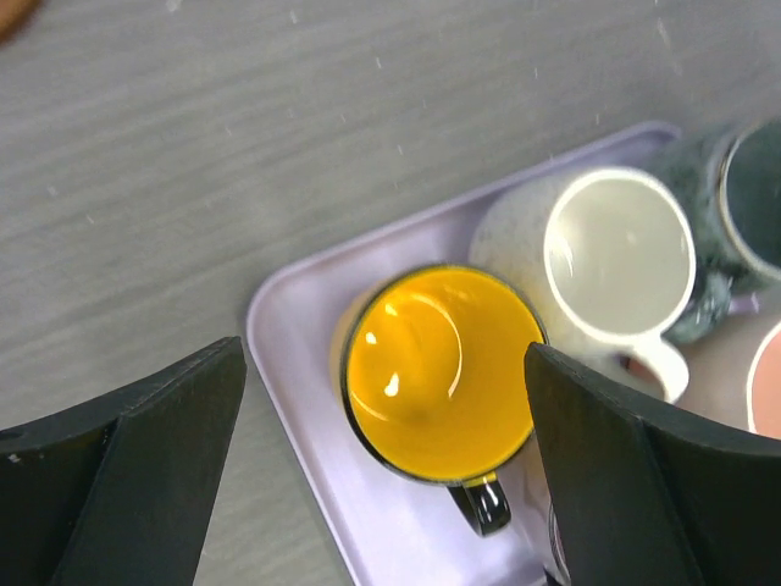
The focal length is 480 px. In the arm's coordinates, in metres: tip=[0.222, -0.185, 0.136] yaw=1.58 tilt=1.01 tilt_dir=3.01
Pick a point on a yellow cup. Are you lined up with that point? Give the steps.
Yellow cup: at (430, 347)
Spot straight below the gripper: (363, 348)
Error right in the image: about 0.051 m
Error up in the image: about 0.001 m
Image right, in the arm's axes = (cos(yaw), sin(yaw)) = (cos(1.58), sin(1.58)) = (-0.009, 1.000)
Image up, in the arm's axes = (-sin(yaw), cos(yaw)) = (-1.000, -0.009)
Move = error right * image right + error up * image up = 0.051 * (-0.009, 1.000) + 0.001 * (-1.000, -0.009) = (-0.001, 0.051) m
Goal = tip + move = (0.222, -0.185) + (-0.001, 0.051) = (0.221, -0.134) m
Length of the move = sqrt((-0.001)^2 + 0.051^2) = 0.051 m
Lined up (within 0.02 m)? 0.051 >= 0.02, so no
